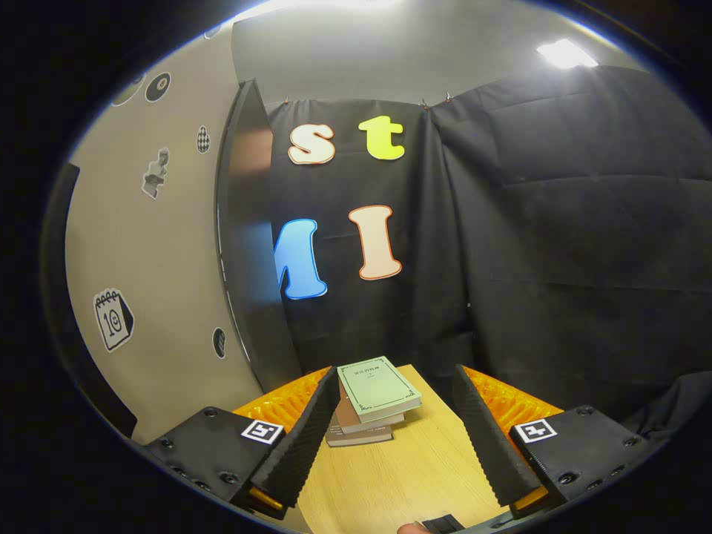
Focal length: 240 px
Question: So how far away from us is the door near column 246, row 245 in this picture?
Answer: It's roughly 15.2 in from the lens.

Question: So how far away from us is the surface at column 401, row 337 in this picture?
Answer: It's roughly 33.6 in from the lens.

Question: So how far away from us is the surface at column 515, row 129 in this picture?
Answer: It's roughly 21.5 in from the lens.

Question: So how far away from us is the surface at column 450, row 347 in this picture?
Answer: It's roughly 31.7 in from the lens.

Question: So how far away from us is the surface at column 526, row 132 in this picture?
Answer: It's roughly 20.3 in from the lens.

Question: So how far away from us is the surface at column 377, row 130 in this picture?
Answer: It's roughly 33.4 in from the lens.

